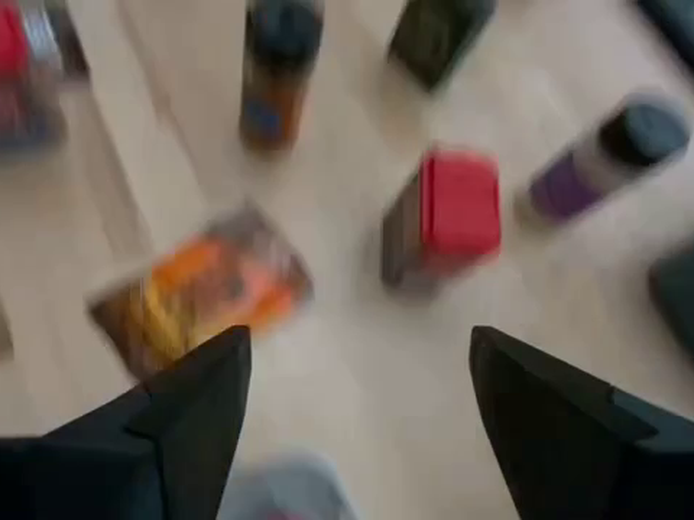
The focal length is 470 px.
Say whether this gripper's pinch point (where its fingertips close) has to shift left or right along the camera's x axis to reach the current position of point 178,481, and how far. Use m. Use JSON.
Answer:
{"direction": "left", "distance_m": 0.027}

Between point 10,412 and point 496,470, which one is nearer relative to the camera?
point 10,412

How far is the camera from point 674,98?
47.2 centimetres

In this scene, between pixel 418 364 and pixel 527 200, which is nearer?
pixel 418 364

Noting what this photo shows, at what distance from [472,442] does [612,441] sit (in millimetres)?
262

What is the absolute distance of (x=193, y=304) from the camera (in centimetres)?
28.1

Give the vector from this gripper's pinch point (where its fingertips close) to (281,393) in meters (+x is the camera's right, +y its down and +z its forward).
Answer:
(-0.044, 0.063, 0.176)

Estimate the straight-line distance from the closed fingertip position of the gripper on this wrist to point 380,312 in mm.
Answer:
213

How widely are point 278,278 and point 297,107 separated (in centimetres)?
11.0

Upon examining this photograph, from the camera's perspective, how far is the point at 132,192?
12.09 inches

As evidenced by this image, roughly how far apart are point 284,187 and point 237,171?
0.115 ft

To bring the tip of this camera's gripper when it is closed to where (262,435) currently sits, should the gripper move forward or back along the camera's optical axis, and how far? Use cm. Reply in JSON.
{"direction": "forward", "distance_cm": 16.5}

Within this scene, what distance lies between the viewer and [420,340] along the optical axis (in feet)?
1.051

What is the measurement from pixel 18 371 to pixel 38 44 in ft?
0.774

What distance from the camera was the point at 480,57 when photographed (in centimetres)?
43.1

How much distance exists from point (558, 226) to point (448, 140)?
10.9cm

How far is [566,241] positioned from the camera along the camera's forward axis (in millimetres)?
380

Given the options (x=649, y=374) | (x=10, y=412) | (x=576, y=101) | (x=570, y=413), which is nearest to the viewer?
(x=570, y=413)

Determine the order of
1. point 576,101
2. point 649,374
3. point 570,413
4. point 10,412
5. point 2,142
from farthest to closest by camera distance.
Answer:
point 576,101 > point 649,374 > point 2,142 > point 10,412 > point 570,413

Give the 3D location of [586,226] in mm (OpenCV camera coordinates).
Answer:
(193, -28, 390)

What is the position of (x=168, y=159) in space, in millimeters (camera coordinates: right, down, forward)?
(-126, -71, 322)

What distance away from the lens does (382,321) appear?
0.319 meters

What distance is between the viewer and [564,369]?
0.084 metres

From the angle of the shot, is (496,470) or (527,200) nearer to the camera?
(496,470)

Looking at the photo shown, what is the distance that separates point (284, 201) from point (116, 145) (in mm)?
123

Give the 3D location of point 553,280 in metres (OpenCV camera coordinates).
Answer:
(0.155, 0.016, 0.364)

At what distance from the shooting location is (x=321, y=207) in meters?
0.338
